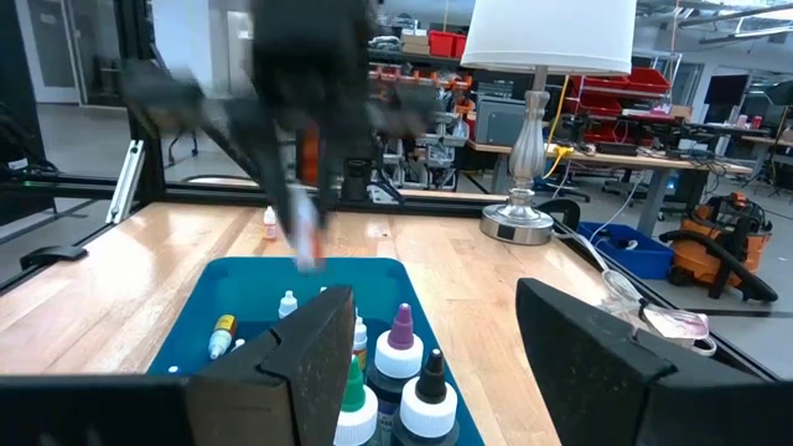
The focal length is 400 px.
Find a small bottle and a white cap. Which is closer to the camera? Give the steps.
Small bottle: pixel (224, 332), depth ≈ 35.4 cm
White cap: pixel (428, 419), depth ≈ 18.8 cm
Comparison: 18.8 < 35.4
Answer: white cap
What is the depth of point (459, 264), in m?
0.581
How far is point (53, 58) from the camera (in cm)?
427.1
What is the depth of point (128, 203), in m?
0.651
